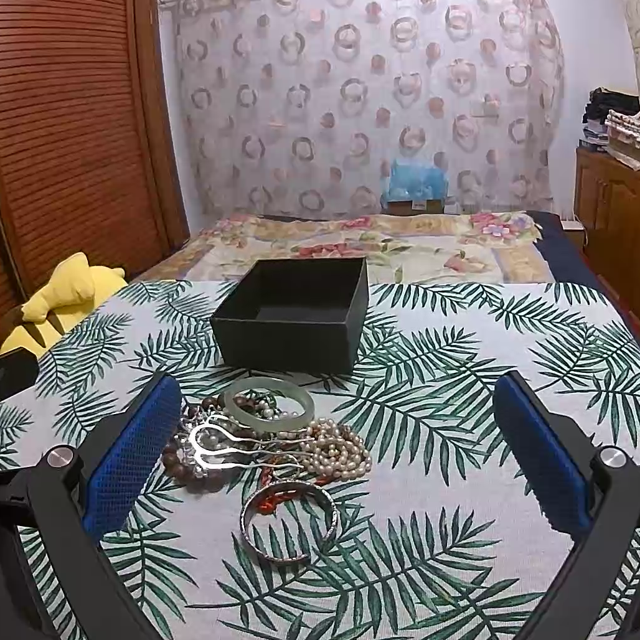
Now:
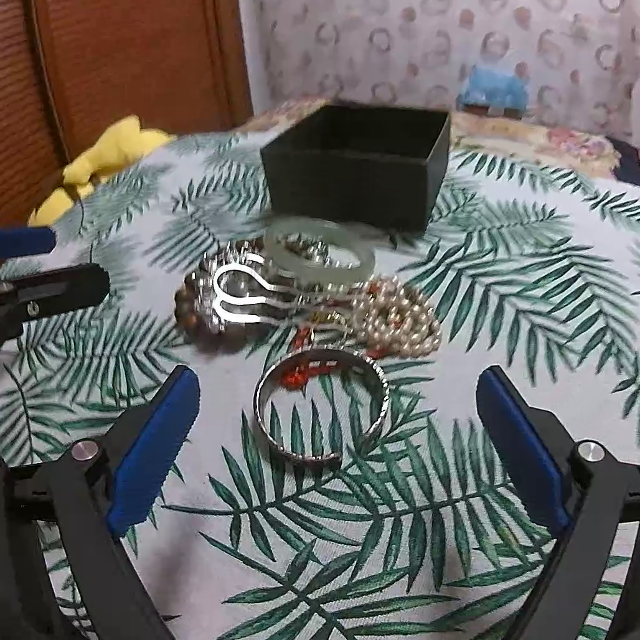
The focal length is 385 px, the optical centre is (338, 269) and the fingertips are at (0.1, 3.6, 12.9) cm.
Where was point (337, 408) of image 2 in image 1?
[301, 522]
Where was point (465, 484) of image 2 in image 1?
[402, 562]
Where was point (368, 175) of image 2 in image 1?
[299, 337]
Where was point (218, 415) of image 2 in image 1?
[214, 537]
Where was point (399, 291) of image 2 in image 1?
[335, 431]
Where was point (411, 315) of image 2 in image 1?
[346, 448]
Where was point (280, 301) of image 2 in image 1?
[245, 449]
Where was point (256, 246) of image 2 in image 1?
[218, 405]
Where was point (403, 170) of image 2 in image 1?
[327, 329]
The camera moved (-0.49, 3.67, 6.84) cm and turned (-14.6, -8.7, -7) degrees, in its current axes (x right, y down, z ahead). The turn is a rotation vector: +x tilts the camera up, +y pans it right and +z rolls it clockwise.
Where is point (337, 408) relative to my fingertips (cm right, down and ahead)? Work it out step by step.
Same point in image 1: (301, 522)
Lens distortion: too large to triangulate
Depth by eye ~ 17.2 cm
Right of the camera ~ 0.0 cm
Down from the camera ~ 6.5 cm
Offset = (right, down, depth) - fingertips = (0.0, 6.5, 17.2) - (0.1, 3.6, 12.9) = (-0.1, 2.9, 4.3) cm
Would the fingertips close on that exact spot? no
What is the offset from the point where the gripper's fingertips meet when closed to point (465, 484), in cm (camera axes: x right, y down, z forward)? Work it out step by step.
Same point in image 1: (402, 562)
Lens distortion: too large to triangulate
Depth by eye ~ 13.5 cm
Right of the camera ~ 5.3 cm
Down from the camera ~ 8.9 cm
Offset = (right, down, depth) - fingertips = (5.3, 8.9, 13.5) - (0.1, 3.6, 12.9) = (5.2, 5.3, 0.6) cm
Would the fingertips close on that exact spot? no
